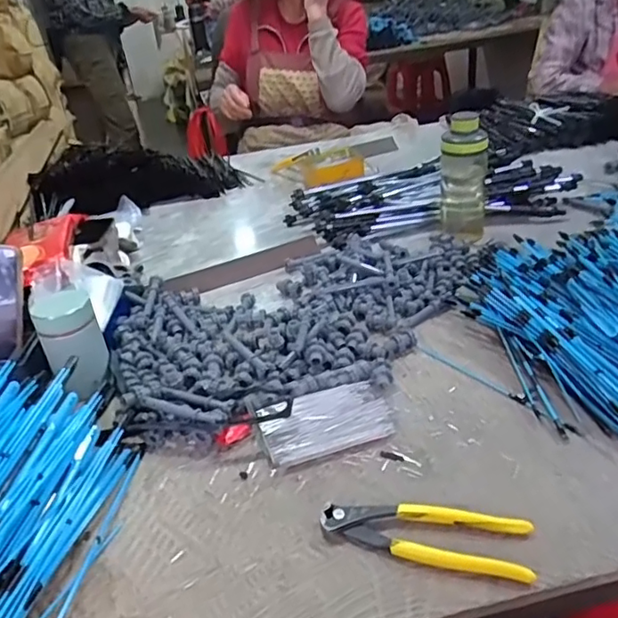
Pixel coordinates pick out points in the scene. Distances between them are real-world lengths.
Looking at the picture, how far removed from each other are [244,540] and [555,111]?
1081 mm

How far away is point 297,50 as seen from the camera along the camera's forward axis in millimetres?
1459

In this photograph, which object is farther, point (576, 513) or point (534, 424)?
point (534, 424)

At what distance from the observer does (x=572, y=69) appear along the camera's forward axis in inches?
61.99

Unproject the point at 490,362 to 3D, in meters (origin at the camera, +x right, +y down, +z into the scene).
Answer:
(0.203, 0.060, 0.660)

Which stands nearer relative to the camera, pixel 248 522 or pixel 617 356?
pixel 248 522

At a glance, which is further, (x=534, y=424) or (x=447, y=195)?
(x=447, y=195)

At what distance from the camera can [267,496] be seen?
53.3 centimetres

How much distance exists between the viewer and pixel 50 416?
0.54m

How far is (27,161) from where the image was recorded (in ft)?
3.39

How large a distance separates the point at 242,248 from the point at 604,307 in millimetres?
572

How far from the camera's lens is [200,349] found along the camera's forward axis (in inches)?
28.02

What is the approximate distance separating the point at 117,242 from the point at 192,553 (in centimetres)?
57.8

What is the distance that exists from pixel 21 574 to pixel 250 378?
0.28 meters

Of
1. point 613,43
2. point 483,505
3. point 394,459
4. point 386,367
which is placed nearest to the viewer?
point 483,505

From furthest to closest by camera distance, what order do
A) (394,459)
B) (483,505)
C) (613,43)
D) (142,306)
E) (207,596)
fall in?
(613,43) > (142,306) > (394,459) > (483,505) > (207,596)

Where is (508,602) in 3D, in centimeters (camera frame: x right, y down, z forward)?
(14.6, 21.4, 43.0)

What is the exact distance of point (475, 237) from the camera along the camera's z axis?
0.90 m

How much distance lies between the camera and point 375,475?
1.788ft

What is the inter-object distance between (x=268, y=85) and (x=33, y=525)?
128.2cm

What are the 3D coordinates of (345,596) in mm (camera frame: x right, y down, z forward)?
(27, 218, 446)

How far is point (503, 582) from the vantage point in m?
0.44

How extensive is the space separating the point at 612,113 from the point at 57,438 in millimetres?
1125
